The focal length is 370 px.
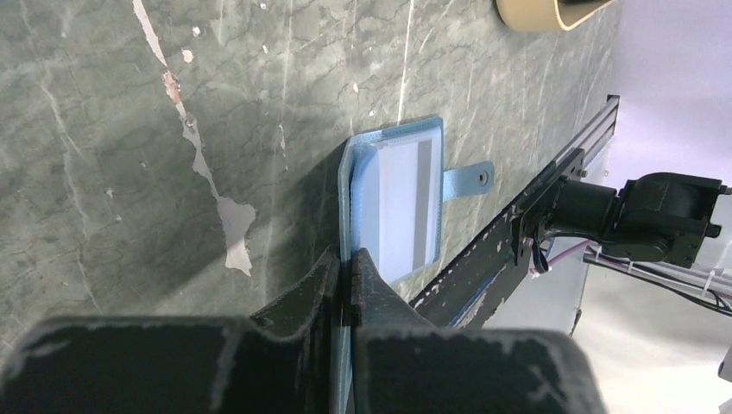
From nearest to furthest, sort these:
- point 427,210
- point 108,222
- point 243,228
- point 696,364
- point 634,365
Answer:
1. point 108,222
2. point 243,228
3. point 427,210
4. point 696,364
5. point 634,365

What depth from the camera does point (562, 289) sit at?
660 mm

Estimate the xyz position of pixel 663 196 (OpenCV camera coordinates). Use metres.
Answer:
(0.286, -0.013, 0.353)

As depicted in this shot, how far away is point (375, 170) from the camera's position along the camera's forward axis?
0.20 m

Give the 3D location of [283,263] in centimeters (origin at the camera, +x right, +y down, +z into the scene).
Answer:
(-3.9, 2.6, 18.0)

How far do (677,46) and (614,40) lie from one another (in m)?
0.10

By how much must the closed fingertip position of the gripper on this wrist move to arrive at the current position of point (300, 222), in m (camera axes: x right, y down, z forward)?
(-0.025, -0.011, 0.032)

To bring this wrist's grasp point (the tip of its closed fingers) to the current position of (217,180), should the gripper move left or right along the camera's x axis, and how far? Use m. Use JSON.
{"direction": "left", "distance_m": 0.052}

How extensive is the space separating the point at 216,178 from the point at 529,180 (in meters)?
0.35

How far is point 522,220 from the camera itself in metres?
0.39

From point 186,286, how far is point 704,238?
0.41 m

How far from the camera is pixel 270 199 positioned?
165mm

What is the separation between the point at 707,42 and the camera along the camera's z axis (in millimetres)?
505

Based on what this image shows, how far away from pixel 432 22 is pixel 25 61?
18.8 centimetres

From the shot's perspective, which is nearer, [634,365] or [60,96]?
[60,96]

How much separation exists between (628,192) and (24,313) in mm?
472

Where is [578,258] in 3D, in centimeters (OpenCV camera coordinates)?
(40.3, 9.2, 69.8)

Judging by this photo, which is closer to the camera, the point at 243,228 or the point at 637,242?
the point at 243,228

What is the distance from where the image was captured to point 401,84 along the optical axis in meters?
0.21

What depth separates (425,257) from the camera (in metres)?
0.25

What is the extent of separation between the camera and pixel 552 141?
1.385ft

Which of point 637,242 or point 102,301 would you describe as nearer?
point 102,301

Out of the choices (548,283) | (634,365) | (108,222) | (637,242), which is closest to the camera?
(108,222)

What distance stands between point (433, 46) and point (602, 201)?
11.41 inches

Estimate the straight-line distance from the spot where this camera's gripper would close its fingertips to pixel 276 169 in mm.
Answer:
50

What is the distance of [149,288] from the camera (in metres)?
0.14

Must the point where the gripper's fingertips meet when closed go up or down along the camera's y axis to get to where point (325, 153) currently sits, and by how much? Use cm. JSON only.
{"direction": "up", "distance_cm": 4.4}
